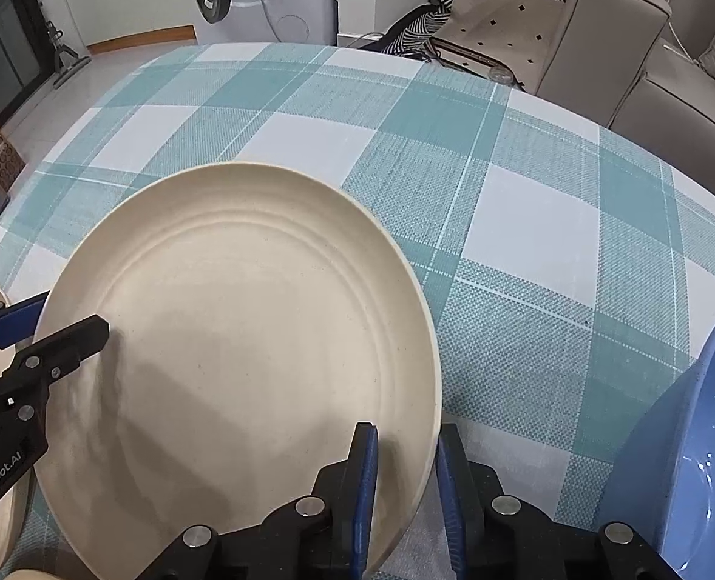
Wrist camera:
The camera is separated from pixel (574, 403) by 14.4 cm.
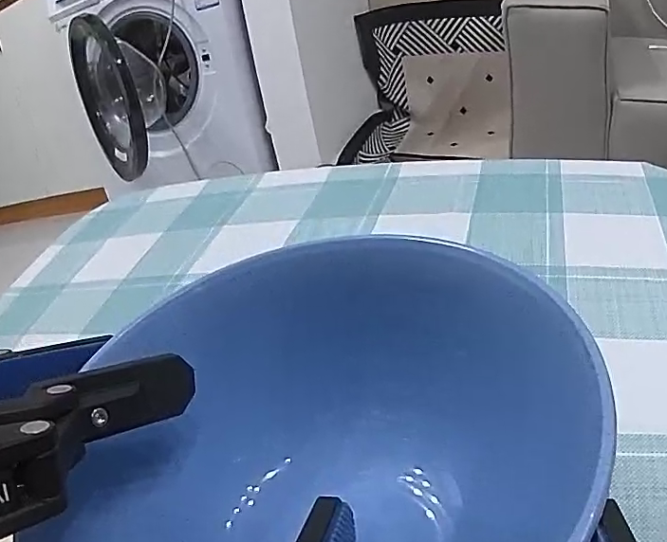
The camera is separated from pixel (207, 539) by 18.4 cm.
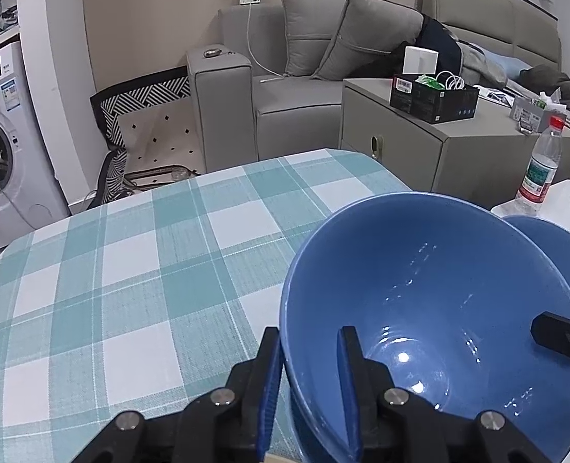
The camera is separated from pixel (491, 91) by 89.6 cm.
